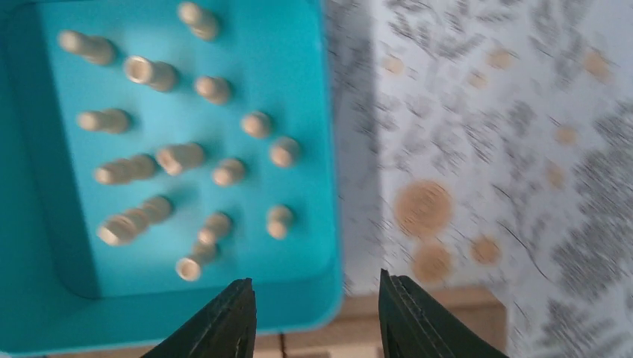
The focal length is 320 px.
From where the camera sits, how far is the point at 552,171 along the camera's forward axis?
213 millimetres

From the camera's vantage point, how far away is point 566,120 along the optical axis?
0.681ft

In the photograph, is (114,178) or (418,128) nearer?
(114,178)

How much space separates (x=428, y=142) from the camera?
20.6cm

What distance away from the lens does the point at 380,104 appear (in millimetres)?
201

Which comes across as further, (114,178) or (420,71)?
(420,71)

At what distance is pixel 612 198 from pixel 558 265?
0.058 m

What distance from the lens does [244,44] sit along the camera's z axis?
0.621ft

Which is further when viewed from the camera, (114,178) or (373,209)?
(373,209)

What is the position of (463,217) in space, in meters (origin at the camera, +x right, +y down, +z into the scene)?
(0.098, 0.024, 0.216)

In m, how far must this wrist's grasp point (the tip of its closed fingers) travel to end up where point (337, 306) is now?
0.076

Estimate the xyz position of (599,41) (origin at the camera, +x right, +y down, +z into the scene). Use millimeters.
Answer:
(177, -88, 200)

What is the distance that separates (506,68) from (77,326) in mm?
301

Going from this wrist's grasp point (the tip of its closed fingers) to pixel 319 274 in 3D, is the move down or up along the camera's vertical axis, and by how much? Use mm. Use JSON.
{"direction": "down", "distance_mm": 28}

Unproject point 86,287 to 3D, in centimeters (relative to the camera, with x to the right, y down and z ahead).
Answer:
(-15.4, 7.1, 21.2)

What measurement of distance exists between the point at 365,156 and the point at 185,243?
0.428 feet

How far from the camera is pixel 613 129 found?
0.210m

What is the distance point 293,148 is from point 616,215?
228mm

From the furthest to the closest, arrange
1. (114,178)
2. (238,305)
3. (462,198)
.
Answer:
(462,198)
(114,178)
(238,305)

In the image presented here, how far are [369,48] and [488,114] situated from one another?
88mm

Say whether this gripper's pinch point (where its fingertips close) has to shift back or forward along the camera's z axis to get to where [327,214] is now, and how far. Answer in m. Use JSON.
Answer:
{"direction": "forward", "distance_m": 0.114}

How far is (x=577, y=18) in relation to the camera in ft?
0.645

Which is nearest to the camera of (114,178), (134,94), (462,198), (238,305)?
(238,305)

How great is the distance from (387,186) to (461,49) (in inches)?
3.80

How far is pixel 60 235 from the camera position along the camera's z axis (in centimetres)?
20.5

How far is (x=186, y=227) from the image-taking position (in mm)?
208

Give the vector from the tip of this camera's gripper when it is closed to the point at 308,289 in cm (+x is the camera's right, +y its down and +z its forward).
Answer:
(-0.8, 3.5, 10.8)
